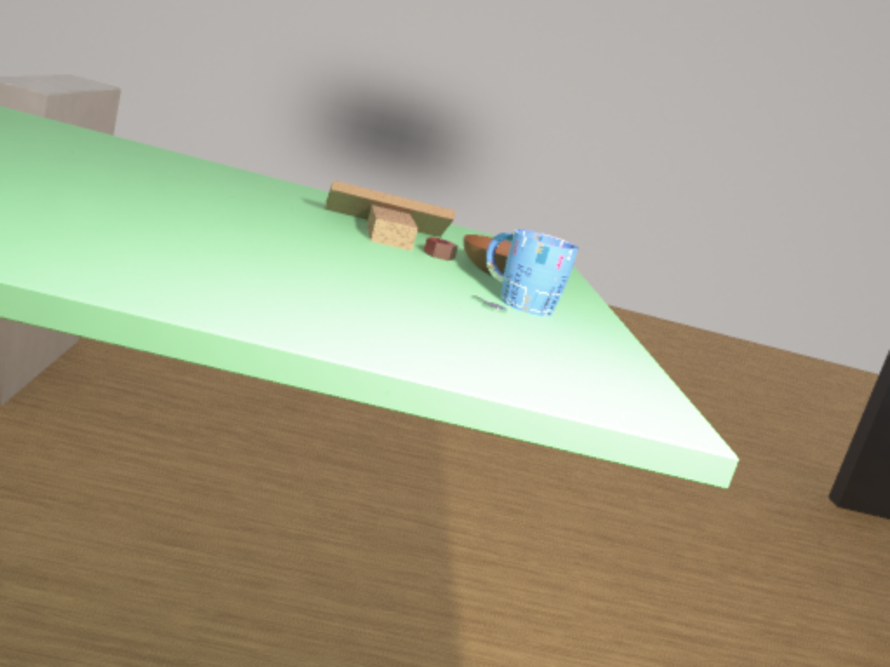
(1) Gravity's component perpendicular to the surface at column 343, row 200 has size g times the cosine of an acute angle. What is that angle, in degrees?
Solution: 32°.
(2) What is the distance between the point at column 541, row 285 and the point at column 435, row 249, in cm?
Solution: 22.3 centimeters.
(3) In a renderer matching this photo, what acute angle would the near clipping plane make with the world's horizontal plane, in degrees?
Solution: 75°.
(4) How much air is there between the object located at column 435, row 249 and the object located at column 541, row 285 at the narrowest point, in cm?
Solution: 10.8 centimeters.
